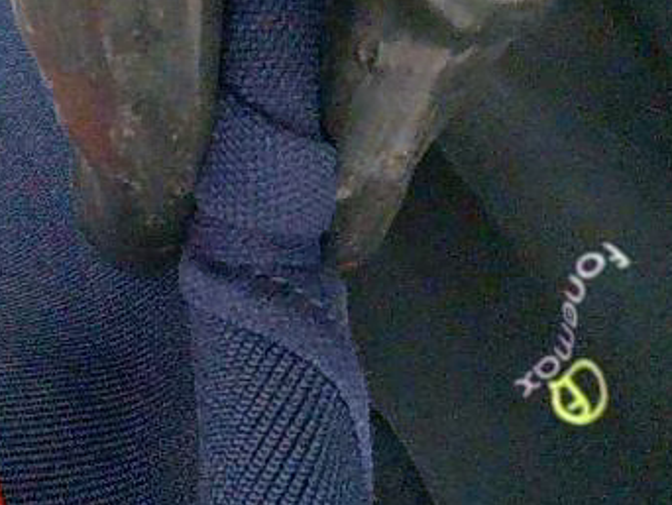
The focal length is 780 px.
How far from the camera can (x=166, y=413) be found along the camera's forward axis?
9.4 cm

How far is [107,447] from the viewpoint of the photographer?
0.298ft

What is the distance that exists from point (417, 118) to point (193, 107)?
0.02 meters

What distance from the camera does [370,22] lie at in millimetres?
64

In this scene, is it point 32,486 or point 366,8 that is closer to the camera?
point 366,8

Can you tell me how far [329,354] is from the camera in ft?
0.28

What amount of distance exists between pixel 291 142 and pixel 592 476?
234 millimetres

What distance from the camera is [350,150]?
0.246 ft

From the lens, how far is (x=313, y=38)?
0.223 feet

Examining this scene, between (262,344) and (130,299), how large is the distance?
0.081 feet

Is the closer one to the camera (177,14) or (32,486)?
(177,14)

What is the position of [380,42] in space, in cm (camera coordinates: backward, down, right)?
(-6.4, -1.7, 0.3)

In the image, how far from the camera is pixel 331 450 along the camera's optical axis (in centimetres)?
8.4

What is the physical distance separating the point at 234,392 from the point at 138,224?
0.072 feet

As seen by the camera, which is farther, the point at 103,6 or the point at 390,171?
the point at 390,171

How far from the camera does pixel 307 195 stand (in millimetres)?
77

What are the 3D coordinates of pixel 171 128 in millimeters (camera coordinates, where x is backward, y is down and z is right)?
(-67, -11, -14)

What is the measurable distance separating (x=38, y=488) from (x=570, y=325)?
23.5cm

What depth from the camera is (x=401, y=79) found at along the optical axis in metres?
0.07

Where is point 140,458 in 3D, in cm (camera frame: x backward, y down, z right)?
(-9.1, 2.5, -2.3)
